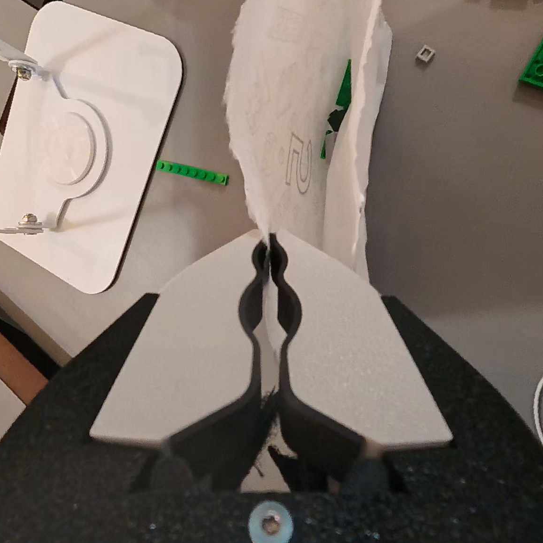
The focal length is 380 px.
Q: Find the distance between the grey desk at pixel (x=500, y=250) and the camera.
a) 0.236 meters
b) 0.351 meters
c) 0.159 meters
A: a)
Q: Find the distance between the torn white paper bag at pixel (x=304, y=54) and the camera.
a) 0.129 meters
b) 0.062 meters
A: a)
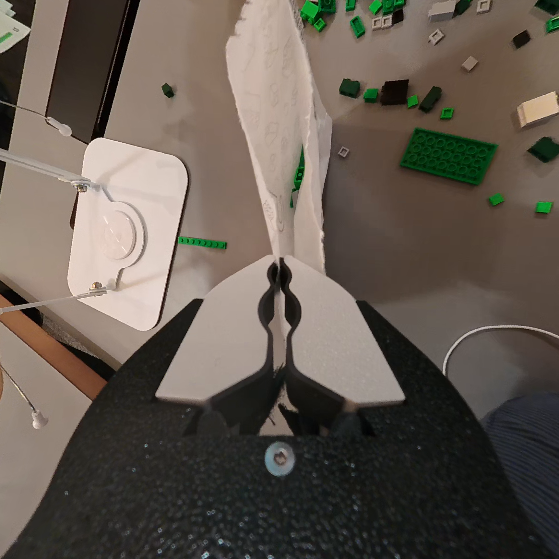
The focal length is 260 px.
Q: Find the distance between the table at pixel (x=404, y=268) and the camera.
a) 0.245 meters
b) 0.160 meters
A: a)
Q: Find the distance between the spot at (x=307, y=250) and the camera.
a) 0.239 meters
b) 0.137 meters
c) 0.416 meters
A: b)
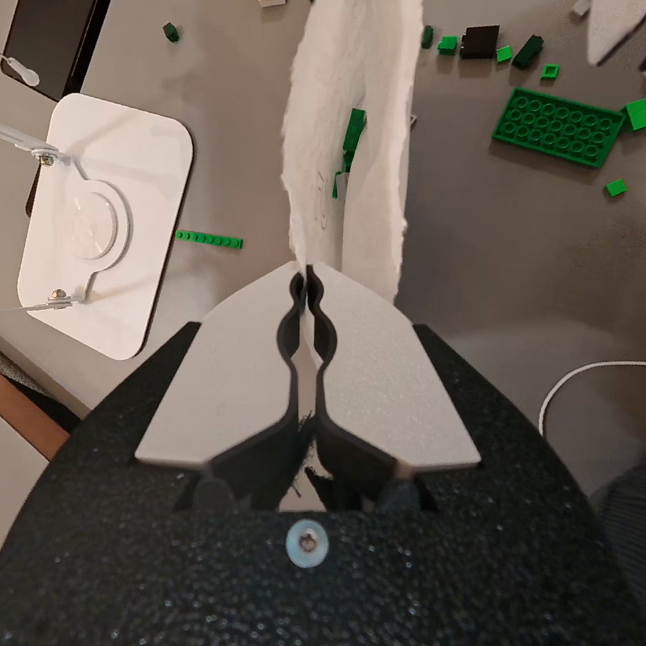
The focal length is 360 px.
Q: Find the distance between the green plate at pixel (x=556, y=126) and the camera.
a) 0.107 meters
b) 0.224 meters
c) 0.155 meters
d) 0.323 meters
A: b)
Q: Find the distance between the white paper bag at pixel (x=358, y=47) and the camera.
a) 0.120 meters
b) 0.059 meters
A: a)
